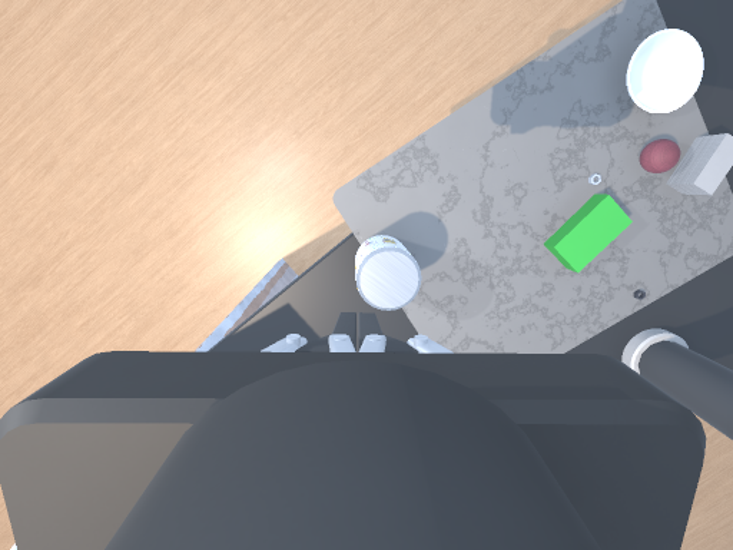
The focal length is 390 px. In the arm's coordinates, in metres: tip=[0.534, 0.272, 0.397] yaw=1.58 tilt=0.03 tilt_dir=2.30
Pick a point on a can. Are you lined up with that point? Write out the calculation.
Can: at (387, 274)
Spot straight below the gripper: (352, 229)
Error right in the image ≈ 0.038 m
Error up in the image ≈ -0.037 m
Image right, in the arm's axes = (cos(yaw), sin(yaw)) = (cos(1.58), sin(1.58)) = (-0.009, 1.000)
Image up, in the arm's axes = (-sin(yaw), cos(yaw)) = (-1.000, -0.009)
Move = error right × image right + error up × image up = 0.038 × (-0.009, 1.000) + (-0.037) × (-1.000, -0.009) = (0.037, 0.038) m
New position = tip + move = (0.534, 0.272) + (0.037, 0.038) = (0.571, 0.310) m
Length of the move = √(0.037² + 0.038²) = 0.053 m
Lined up (within 0.02 m)? 0.053 ≥ 0.02, so no
